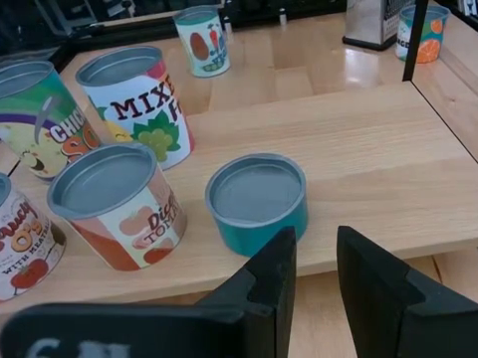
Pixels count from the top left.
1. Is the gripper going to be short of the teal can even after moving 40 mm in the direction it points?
yes
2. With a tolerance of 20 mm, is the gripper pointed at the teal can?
no
